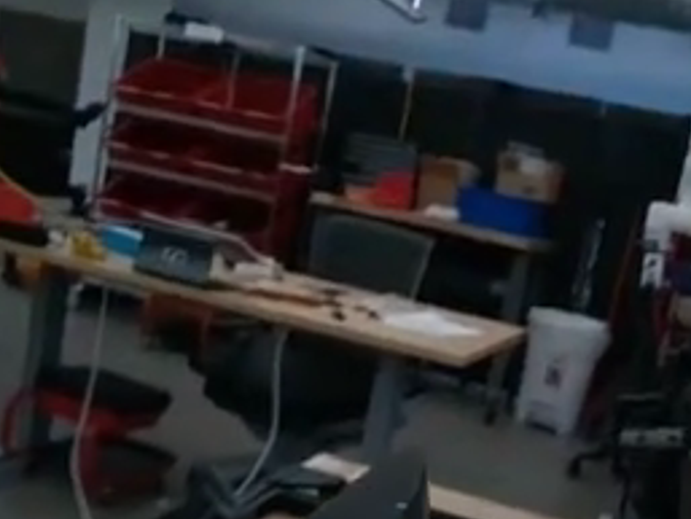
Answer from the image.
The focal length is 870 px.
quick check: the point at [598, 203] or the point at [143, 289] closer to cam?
The point at [143, 289]
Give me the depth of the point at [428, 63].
5.33 m
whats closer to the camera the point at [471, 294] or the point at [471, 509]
The point at [471, 509]
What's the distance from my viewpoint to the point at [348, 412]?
2.91 m
